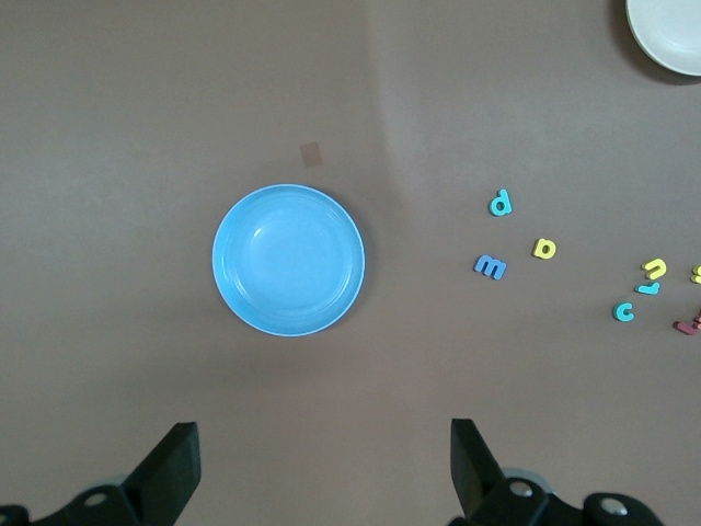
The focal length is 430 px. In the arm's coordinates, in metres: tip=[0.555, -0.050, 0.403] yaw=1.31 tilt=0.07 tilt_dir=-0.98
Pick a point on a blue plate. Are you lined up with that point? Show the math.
Blue plate: at (288, 254)
Spot straight below the gripper: (359, 273)
Offset right in the picture: about -0.095 m
Offset up in the picture: about 0.024 m
Picture right, in the arm's axes = (cos(yaw), sin(yaw)) = (cos(1.31), sin(1.31)) = (0.258, 0.966)
Picture up, in the arm's axes = (-sin(yaw), cos(yaw)) = (-0.966, 0.258)
Move = offset right * picture right + offset up * picture up = -0.095 * (0.258, 0.966) + 0.024 * (-0.966, 0.258) = (-0.048, -0.086) m
Target = tip + move = (0.555, -0.050) + (-0.048, -0.086) = (0.507, -0.136) m
Distance to move = sqrt((-0.048)^2 + (-0.086)^2) = 0.098 m
Lined up (within 0.02 m)? 0.098 >= 0.02, so no
